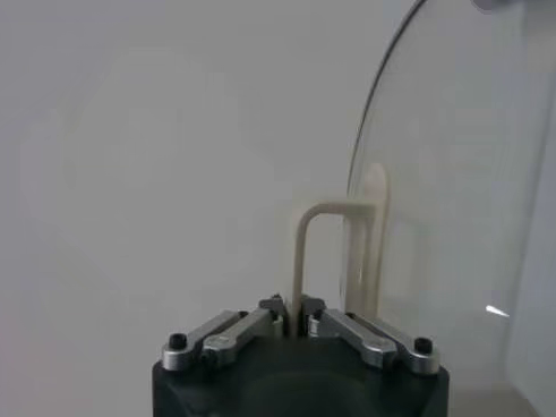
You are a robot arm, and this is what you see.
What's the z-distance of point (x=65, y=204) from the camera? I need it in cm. 59.3 centimetres.
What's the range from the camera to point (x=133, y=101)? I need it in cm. 55.9 centimetres.
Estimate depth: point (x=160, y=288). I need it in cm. 58.2 centimetres.
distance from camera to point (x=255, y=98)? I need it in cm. 53.6 centimetres.
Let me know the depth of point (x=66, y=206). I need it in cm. 59.3 centimetres.
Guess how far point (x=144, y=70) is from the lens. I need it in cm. 55.2 centimetres.
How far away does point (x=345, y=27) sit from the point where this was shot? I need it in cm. 51.6 centimetres.
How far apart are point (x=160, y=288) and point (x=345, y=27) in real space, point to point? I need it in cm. 47.0 centimetres.
